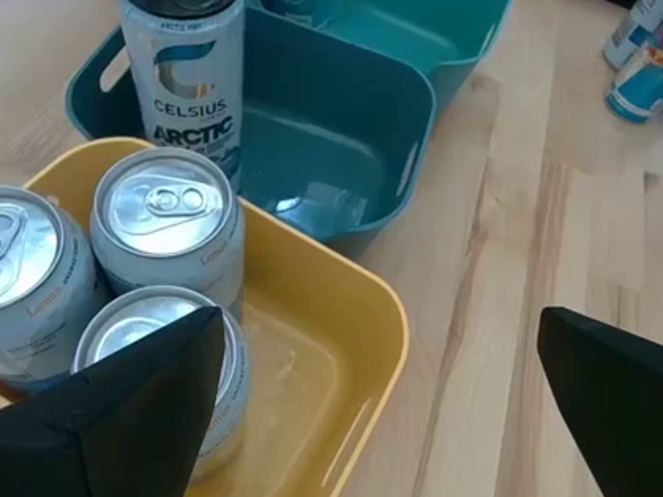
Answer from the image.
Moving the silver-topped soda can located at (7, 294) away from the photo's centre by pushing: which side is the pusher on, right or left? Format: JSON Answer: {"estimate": "right"}
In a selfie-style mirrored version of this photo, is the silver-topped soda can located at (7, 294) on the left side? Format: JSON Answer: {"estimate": "no"}
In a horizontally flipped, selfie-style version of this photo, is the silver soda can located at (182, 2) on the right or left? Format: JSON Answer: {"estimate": "right"}
